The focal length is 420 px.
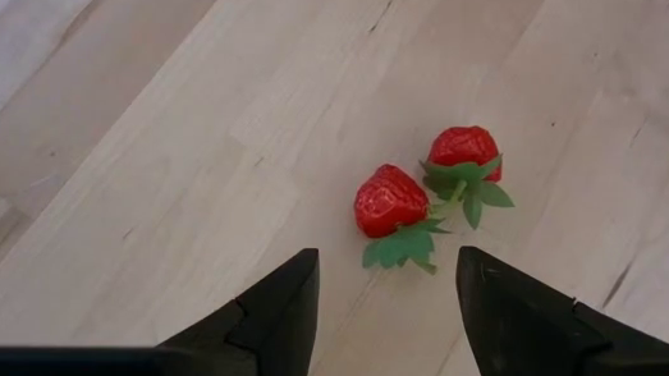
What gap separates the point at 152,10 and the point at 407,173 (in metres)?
0.148

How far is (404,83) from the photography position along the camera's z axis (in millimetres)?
203

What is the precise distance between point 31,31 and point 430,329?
0.764 feet

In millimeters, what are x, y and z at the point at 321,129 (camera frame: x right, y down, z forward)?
(-6, -27, 196)

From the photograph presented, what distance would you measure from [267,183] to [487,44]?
0.429ft

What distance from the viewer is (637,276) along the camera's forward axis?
0.615ft

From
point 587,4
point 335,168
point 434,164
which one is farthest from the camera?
point 587,4

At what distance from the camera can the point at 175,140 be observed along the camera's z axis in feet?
0.630

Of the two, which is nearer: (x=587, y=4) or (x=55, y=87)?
(x=55, y=87)

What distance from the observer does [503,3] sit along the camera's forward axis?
215 millimetres

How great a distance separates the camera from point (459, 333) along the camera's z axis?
0.291 ft

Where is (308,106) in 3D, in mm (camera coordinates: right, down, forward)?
(-12, -39, 198)

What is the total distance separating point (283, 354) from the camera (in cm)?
7.2

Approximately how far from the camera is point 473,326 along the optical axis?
0.269ft

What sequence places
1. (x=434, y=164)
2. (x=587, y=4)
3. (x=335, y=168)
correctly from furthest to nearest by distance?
(x=587, y=4)
(x=335, y=168)
(x=434, y=164)

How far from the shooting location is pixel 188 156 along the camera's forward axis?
0.625 ft

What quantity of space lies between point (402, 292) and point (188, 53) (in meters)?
0.151

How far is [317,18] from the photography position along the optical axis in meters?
0.209

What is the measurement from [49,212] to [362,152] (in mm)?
142

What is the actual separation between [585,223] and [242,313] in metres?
0.181

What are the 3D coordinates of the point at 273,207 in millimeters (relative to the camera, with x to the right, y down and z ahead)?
(-28, 9, 187)

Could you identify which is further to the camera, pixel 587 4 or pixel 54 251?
pixel 587 4
